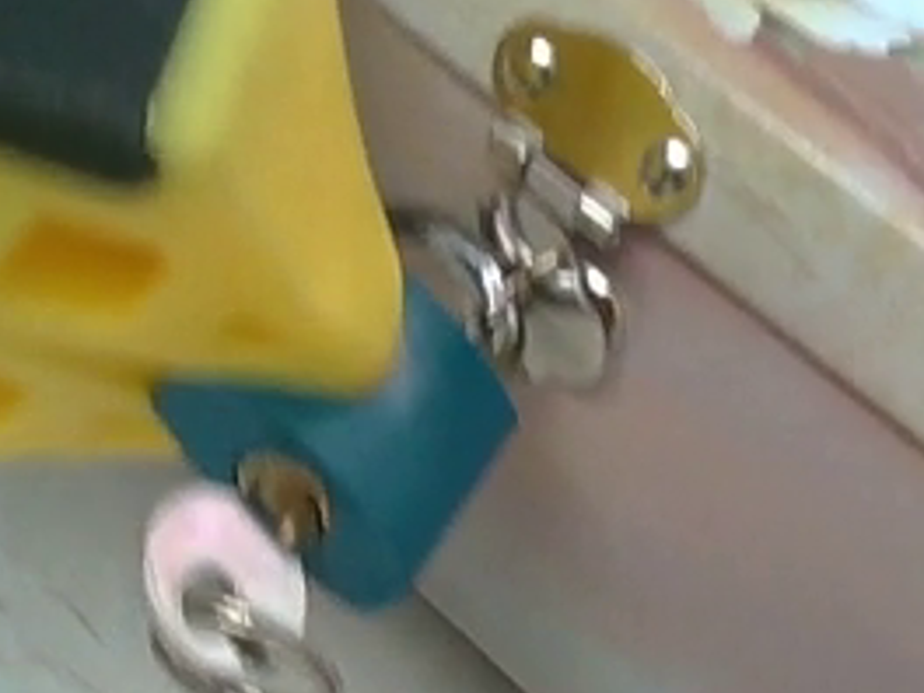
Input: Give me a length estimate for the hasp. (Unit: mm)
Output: My estimate is 23 mm.
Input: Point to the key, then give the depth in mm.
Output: (208, 582), 98 mm
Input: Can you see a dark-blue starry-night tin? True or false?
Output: false
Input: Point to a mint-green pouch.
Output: This photo doesn't show any mint-green pouch.
